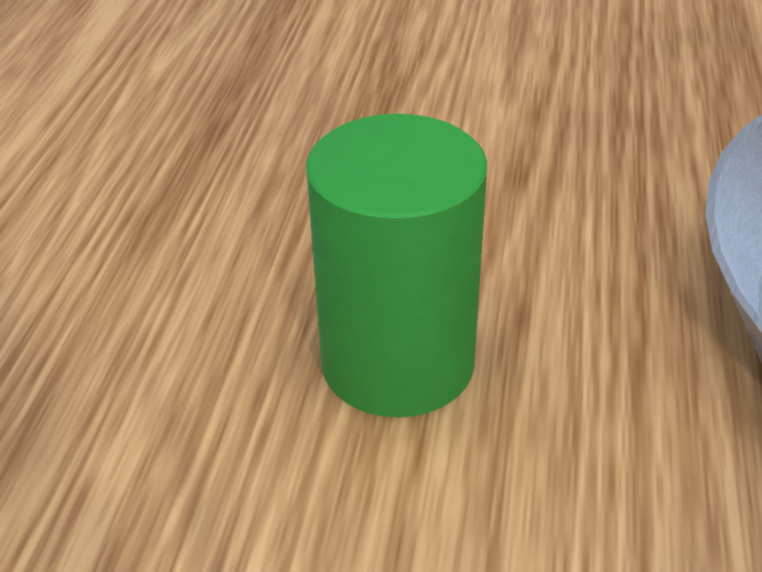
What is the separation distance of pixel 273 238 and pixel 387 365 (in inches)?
4.45

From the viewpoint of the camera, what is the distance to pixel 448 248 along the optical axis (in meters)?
0.308

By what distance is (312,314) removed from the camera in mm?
393

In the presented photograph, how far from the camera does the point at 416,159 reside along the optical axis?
31.5 cm

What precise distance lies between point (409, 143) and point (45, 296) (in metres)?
0.169

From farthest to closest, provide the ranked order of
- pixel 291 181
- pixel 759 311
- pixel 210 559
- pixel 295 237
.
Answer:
pixel 291 181 > pixel 295 237 > pixel 759 311 > pixel 210 559

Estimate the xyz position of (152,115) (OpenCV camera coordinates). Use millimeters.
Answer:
(-111, -83, 501)

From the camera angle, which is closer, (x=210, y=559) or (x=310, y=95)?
(x=210, y=559)

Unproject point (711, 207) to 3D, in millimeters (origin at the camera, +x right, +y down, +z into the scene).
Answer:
(117, -28, 365)

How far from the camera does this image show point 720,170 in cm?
38.2

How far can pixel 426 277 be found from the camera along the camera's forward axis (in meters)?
0.311

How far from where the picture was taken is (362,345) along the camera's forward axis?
332mm

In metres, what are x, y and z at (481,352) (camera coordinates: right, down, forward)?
(0.037, 0.024, 0.376)

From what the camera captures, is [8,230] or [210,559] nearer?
[210,559]

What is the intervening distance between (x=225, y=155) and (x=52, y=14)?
18.4cm

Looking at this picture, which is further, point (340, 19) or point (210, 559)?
point (340, 19)

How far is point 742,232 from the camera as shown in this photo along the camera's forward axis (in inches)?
15.33

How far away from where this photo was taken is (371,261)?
30.7cm

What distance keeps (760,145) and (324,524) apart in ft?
0.752

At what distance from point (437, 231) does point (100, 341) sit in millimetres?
151

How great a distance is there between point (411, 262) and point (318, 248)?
0.033m

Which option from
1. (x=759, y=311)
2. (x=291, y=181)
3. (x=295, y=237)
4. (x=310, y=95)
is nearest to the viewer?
(x=759, y=311)

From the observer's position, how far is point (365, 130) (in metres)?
0.328
